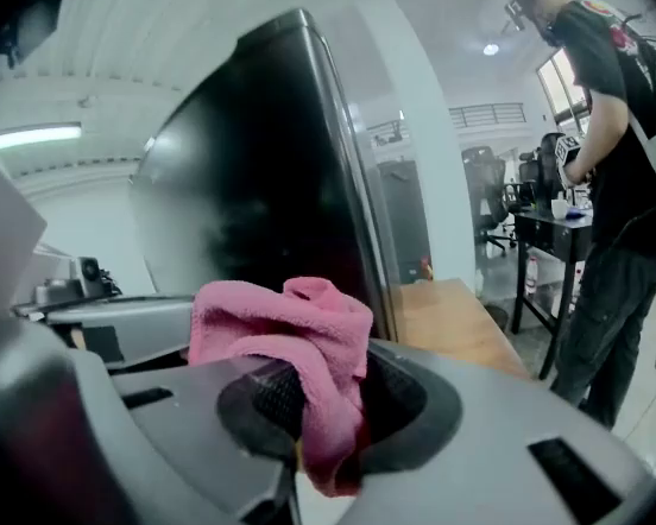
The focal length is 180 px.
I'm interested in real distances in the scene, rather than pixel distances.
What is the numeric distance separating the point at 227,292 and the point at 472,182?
6.766ft

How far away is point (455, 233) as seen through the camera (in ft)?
2.57

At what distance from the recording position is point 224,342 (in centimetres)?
9.0

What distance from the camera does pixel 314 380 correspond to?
0.248 ft

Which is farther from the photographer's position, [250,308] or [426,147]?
[426,147]

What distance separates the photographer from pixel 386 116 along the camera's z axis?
4.71m

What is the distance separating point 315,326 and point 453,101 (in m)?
7.68

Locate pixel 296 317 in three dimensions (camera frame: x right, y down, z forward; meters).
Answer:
(-0.014, 0.025, 0.080)

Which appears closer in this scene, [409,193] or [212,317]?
[212,317]

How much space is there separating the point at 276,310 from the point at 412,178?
1389 mm

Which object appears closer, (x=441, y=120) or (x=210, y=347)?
(x=210, y=347)

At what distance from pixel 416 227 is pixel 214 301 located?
1397 millimetres

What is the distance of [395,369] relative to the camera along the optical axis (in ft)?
0.25

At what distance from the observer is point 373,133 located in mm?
5299

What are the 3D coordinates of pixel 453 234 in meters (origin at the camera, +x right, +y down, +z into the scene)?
(0.640, -0.137, 0.791)

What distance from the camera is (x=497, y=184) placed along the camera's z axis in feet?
4.05

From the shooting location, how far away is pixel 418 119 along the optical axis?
659 mm
